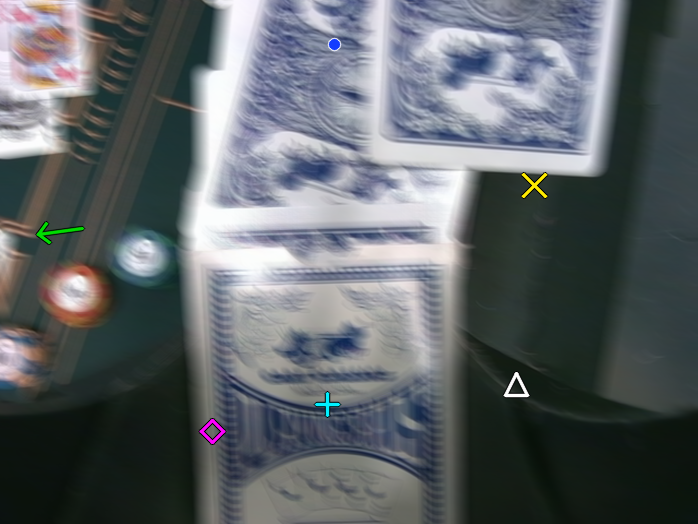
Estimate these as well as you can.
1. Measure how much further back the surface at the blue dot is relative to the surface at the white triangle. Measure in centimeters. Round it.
2 cm
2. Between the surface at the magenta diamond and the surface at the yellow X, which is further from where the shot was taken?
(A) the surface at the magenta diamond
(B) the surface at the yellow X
(B) the surface at the yellow X
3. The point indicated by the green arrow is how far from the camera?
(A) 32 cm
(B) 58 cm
(A) 32 cm
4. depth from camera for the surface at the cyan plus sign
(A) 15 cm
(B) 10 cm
(B) 10 cm
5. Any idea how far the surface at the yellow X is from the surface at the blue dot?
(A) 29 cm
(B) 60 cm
(A) 29 cm
